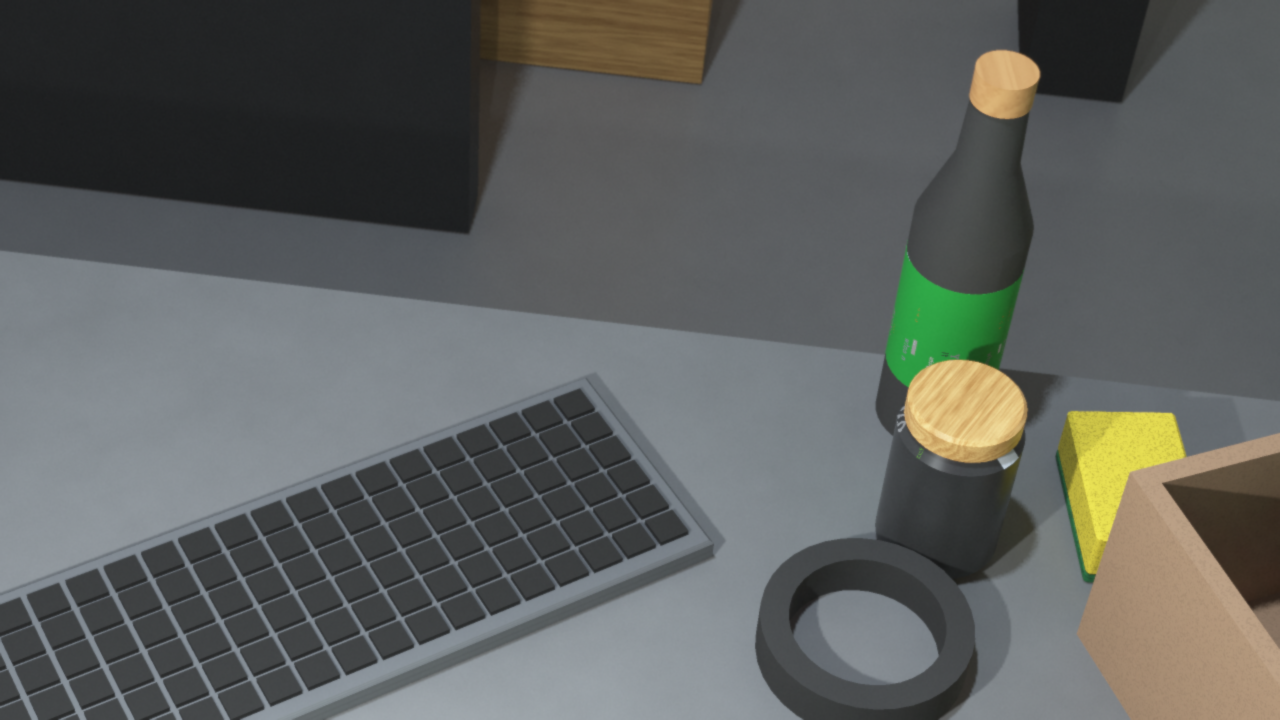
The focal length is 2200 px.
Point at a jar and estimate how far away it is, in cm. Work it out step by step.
Position in the image: (953, 465)
Edge pixels: (925, 557), (979, 363)
Apparent span = √((979 - 925)² + (557 - 363)²) = 201 px
Real span ≈ 10.1 cm
Distance from the camera = focal length · real span / apparent span = 2200 · 10.1 / 201 = 110.5 cm
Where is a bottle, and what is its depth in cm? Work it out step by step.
Position in the image: (966, 239)
Edge pixels: (909, 234), (1026, 258)
Apparent span = √((1026 - 909)² + (258 - 234)²) = 119 px
Real span ≈ 5.8 cm
Distance from the camera = focal length · real span / apparent span = 2200 · 5.8 / 119 = 107.2 cm
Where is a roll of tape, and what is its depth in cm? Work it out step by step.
Position in the image: (876, 576)
Edge pixels: (757, 629), (974, 629)
Apparent span = 974 - 757 = 217 px
Real span ≈ 10.5 cm
Distance from the camera = focal length · real span / apparent span = 2200 · 10.5 / 217 = 106.5 cm
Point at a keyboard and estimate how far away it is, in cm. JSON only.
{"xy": [354, 576], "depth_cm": 106.2}
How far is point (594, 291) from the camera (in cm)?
213.6
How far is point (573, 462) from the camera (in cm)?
112.3
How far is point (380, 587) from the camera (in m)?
1.06
